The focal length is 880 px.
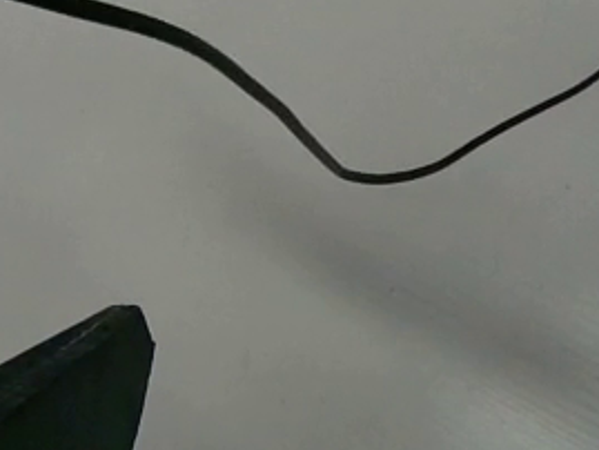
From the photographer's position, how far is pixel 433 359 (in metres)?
0.321

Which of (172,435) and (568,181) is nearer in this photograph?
(568,181)

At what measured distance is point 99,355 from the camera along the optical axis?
0.426 ft

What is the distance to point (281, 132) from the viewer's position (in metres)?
0.400

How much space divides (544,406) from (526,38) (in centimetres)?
15.6

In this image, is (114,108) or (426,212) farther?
(114,108)

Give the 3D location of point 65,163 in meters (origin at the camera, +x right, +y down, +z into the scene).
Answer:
(-0.117, -0.031, 0.457)

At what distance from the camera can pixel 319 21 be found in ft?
1.374

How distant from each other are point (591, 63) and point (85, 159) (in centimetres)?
25.0

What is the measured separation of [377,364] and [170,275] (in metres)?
0.111

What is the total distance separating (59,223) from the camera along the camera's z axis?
0.440m

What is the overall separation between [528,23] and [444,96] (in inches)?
1.89

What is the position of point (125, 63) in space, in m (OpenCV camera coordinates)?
(-0.090, -0.085, 0.469)

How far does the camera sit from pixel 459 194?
345 mm

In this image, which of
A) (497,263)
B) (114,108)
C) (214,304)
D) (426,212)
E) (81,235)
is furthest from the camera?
(114,108)

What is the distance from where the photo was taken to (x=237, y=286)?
1.234 feet

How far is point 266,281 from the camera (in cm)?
37.0
